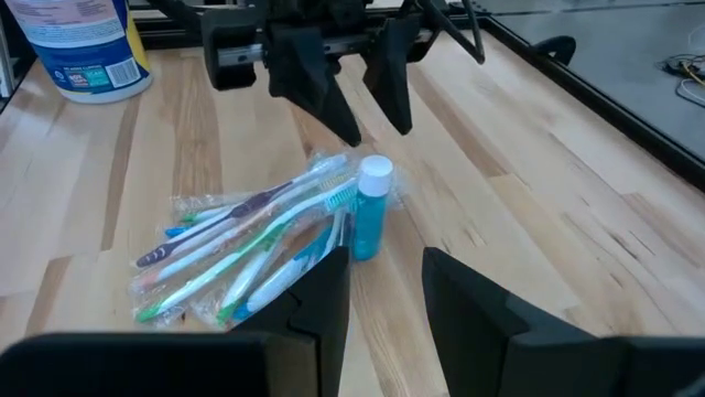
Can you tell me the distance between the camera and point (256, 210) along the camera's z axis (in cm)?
28.4

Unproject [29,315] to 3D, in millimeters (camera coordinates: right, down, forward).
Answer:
(-228, 81, 249)

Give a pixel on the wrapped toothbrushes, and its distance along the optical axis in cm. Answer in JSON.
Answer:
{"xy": [248, 254], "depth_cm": 26.6}

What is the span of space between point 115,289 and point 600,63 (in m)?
3.63

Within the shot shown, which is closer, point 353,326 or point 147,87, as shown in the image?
point 353,326

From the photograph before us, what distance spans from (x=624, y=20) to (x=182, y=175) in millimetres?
4784

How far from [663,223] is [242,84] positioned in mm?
413

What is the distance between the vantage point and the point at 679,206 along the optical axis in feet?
1.21

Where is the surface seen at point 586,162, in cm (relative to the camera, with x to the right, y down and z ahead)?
(27.1, -4.5, 41.2)

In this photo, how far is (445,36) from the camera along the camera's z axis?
0.65 metres

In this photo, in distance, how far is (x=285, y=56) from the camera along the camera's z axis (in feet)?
0.76

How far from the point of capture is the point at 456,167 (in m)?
0.39

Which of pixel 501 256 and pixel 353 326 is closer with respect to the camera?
pixel 353 326

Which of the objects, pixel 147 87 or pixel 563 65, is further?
pixel 563 65

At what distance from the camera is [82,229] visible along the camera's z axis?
303mm

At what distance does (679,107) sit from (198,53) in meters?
3.18

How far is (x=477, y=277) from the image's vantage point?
3.22 inches

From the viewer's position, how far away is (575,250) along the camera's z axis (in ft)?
1.05
